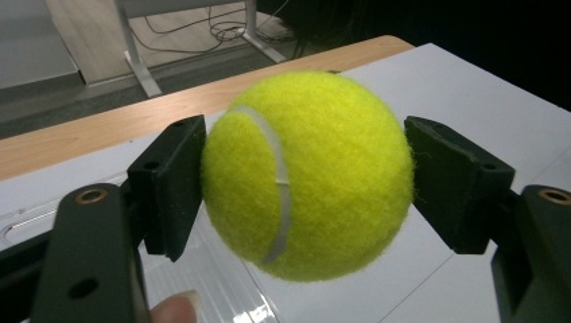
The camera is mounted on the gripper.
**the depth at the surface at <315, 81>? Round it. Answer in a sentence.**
The depth is 9 centimetres.

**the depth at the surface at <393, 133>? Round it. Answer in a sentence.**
The depth is 9 centimetres.

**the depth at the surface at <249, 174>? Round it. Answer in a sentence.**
The depth is 8 centimetres.

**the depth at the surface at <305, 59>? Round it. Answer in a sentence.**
The depth is 56 centimetres.

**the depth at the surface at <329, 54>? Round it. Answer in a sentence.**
The depth is 58 centimetres.

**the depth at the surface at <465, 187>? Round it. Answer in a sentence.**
The depth is 8 centimetres.

